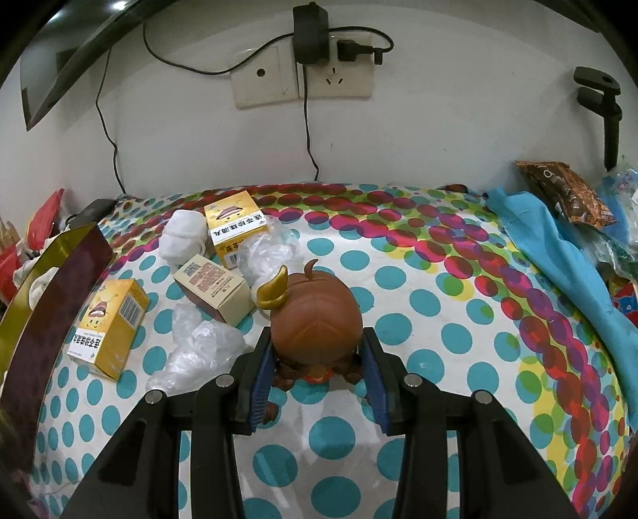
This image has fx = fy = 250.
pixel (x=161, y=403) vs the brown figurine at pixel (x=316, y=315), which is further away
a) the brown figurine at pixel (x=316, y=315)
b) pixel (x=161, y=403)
a
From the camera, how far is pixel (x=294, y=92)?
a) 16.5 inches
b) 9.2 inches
b
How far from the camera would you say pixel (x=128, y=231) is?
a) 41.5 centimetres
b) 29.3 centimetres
b
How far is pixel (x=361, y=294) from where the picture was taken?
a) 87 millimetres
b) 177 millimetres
b
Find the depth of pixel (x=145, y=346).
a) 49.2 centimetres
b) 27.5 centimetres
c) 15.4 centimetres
c
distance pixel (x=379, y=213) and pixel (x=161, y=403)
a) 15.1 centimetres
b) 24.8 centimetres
b
